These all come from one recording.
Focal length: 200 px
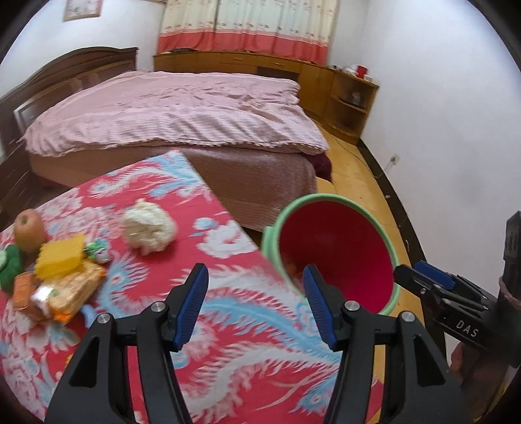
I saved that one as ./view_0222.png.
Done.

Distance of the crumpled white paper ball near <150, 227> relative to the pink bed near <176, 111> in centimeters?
69.6

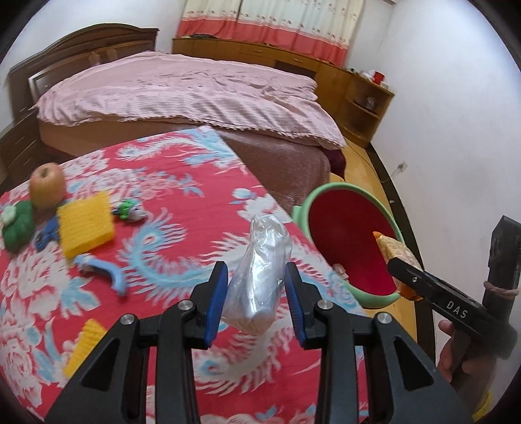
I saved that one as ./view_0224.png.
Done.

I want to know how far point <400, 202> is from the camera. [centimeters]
128.2

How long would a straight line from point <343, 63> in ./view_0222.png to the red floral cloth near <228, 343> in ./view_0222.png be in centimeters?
337.2

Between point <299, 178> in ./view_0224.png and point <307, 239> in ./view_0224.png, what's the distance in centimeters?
47.6

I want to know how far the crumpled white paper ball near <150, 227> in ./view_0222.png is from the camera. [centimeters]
20.7

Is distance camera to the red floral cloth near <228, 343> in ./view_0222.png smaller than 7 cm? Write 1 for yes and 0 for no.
0

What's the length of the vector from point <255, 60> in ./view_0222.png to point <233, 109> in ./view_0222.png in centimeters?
226.9

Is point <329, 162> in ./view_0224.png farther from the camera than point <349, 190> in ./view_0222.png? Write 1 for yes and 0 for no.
0

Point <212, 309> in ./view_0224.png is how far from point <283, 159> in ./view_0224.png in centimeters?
63.4

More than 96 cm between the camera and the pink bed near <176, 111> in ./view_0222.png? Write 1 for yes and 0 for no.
0

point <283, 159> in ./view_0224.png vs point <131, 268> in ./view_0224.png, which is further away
point <283, 159> in ./view_0224.png

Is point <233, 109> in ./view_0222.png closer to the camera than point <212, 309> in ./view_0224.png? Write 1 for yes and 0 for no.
0

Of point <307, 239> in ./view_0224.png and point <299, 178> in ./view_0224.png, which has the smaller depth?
point <307, 239> in ./view_0224.png

